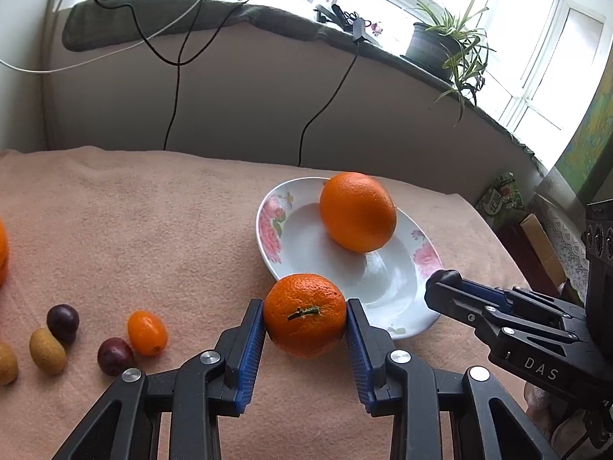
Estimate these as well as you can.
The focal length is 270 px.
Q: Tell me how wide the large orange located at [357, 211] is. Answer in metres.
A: 0.063 metres
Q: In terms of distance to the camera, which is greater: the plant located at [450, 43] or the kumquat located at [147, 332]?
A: the plant
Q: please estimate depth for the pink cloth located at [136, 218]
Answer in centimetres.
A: 19.7 centimetres
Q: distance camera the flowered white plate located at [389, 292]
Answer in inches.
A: 9.0 inches
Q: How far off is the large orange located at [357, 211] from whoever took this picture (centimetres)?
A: 21.4 centimetres
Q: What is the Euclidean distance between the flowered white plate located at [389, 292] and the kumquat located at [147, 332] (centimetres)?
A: 19.3 centimetres
